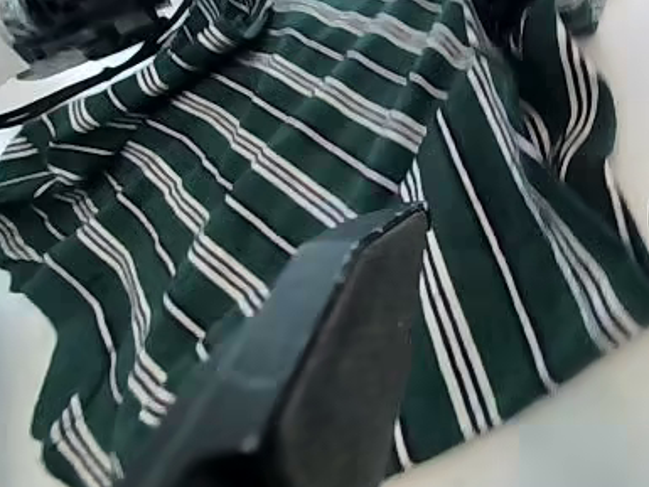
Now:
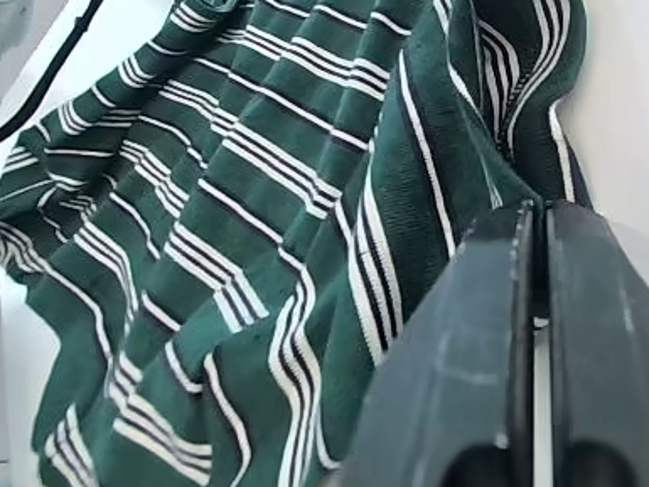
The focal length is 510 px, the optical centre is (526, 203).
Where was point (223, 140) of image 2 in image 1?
[250, 163]
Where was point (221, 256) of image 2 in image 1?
[244, 269]
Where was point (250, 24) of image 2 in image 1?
[277, 53]
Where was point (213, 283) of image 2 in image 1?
[236, 294]
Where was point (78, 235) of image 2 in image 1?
[81, 230]
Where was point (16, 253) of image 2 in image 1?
[0, 239]
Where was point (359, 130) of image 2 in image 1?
[393, 173]
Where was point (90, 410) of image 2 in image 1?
[92, 401]
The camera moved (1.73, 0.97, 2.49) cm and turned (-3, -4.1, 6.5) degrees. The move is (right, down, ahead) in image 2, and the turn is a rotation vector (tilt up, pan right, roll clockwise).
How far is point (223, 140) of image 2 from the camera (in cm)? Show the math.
Same point in image 1: (250, 163)
Lens distortion: small
Corrected for the turn = (250, 163) rotated by (3, 4.1, -6.5) degrees = (290, 167)
Parallax in x = 290 - 223 = 67 px
Pixels from centre = 290 - 526 = -236 px
Depth = (focal length × move right - pixels from centre × move ahead) / parallax = (510 × 1.73 - (-236) × 2.49) / 67 = (882.3 - (-587.64)) / 67 = 1469.94 / 67 = 21.9 cm
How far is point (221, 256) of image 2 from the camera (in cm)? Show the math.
Same point in image 1: (244, 269)
Lens distortion: small
Corrected for the turn = (244, 269) rotated by (3, 4.1, -6.5) degrees = (299, 268)
Parallax in x = 299 - 221 = 78 px
Pixels from centre = 299 - 526 = -227 px
Depth = (focal length × move right - pixels from centre × move ahead) / parallax = (510 × 1.73 - (-227) × 2.49) / 78 = (882.3 - (-565.23)) / 78 = 1447.53 / 78 = 18.6 cm
